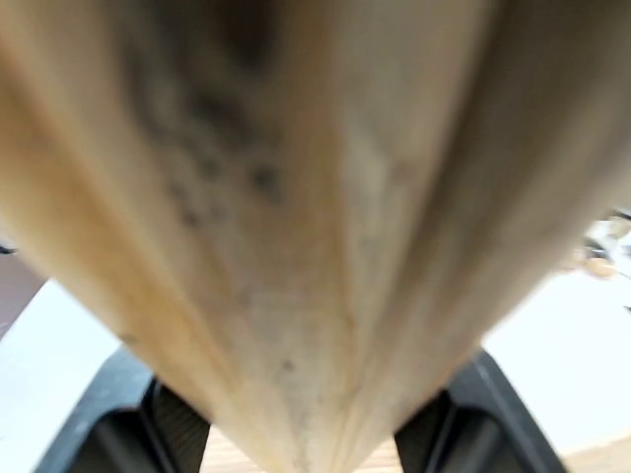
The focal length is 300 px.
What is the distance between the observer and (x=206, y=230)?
4.9 centimetres

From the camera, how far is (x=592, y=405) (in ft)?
1.059

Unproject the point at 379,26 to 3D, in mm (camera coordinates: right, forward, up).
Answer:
(10, 39, 30)

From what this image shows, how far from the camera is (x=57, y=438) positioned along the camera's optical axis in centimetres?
4.8

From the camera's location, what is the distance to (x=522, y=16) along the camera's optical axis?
4.0cm

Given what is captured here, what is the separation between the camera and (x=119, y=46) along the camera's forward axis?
42mm

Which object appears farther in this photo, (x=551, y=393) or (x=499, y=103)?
(x=551, y=393)

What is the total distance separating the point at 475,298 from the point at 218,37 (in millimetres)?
60

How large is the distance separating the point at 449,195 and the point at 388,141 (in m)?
0.014

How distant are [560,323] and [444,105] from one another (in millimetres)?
532

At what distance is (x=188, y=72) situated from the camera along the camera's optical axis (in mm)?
42

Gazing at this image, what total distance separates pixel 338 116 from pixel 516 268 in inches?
1.74

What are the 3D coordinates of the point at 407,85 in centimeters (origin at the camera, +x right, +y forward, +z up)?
(1.4, 4.2, 2.4)

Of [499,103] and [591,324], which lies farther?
[591,324]

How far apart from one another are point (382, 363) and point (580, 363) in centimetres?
46.8

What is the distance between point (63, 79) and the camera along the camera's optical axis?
0.043 m

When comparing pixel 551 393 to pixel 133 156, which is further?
pixel 551 393

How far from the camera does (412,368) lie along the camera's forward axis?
6.2cm

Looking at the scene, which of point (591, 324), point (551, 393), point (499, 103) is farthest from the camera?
point (591, 324)

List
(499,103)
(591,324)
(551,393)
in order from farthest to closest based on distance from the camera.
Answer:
(591,324), (551,393), (499,103)

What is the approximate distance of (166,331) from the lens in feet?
0.191

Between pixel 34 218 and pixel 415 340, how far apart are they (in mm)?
73

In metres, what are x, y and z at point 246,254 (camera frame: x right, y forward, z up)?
(-0.010, 0.050, 0.000)
